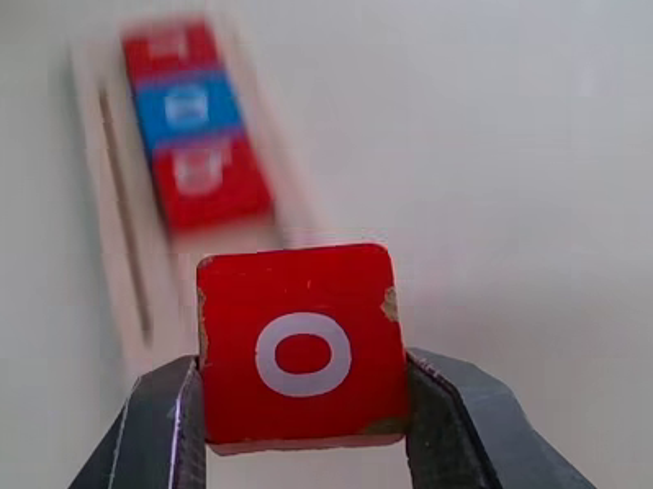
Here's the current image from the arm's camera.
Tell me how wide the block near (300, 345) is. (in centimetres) About 3.0 centimetres, judging by the image.
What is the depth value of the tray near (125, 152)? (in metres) The camera is 0.206 metres from the tray near (125, 152).
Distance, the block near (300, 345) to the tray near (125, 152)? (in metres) It comes to 0.132 metres.
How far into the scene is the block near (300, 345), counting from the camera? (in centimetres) Roughly 9.9 centimetres.
